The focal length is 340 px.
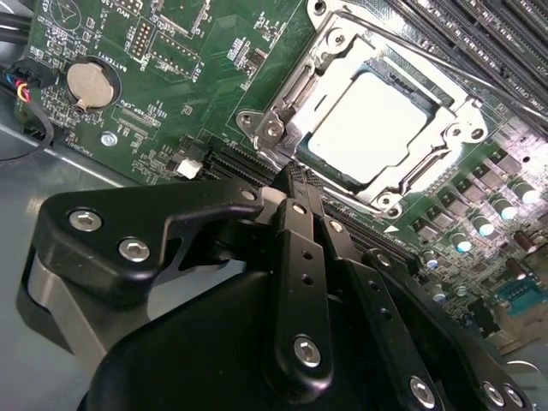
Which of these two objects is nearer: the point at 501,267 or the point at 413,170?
the point at 413,170

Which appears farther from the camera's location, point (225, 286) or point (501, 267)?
point (501, 267)

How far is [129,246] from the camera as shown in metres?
0.070

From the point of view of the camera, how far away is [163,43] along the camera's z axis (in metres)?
0.142

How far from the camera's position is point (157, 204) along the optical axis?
0.086 metres

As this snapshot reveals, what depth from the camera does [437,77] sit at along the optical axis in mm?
144

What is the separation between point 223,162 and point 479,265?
166 mm

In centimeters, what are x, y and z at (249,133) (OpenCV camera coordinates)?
(-1.1, -3.4, 16.2)

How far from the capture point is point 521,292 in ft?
0.691

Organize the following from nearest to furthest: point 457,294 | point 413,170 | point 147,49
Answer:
point 147,49, point 413,170, point 457,294

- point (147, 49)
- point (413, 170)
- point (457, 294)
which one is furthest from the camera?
point (457, 294)

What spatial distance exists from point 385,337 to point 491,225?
0.465 feet

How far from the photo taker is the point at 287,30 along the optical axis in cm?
13.8

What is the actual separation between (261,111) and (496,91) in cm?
10.3

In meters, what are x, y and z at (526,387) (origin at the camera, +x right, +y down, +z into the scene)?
(0.138, 0.100, 0.182)

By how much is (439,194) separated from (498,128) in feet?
0.136

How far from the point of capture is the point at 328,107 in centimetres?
14.8

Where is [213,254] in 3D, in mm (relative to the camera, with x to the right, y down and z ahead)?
(-18, 16, 107)

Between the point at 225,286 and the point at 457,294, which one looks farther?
the point at 457,294

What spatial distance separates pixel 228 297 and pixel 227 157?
10.2 centimetres

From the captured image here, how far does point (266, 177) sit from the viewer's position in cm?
17.4

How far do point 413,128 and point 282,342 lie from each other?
0.408 feet

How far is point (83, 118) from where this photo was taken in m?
0.163
